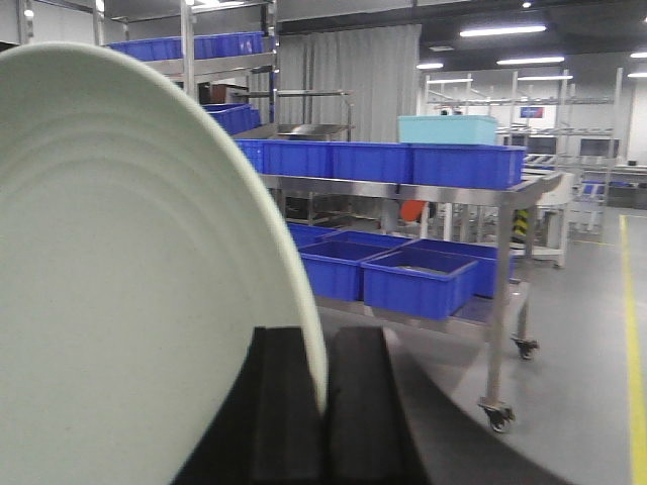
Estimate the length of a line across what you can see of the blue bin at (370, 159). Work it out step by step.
Real size: about 12.6 cm
Edges: (370, 180), (371, 143)
Size in the image = sqrt((371 - 370)^2 + (180 - 143)^2) = 37 px
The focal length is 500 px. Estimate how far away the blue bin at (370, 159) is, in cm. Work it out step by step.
Distance from the camera = focal length * real size / size in the image = 500 * 12.6 / 37 = 170.3 cm
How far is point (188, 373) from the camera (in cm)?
15.1
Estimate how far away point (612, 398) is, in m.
2.181
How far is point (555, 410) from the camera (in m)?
2.059
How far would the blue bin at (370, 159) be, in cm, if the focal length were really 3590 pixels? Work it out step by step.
Distance from the camera = focal length * real size / size in the image = 3590 * 12.6 / 37 = 1222.5 cm
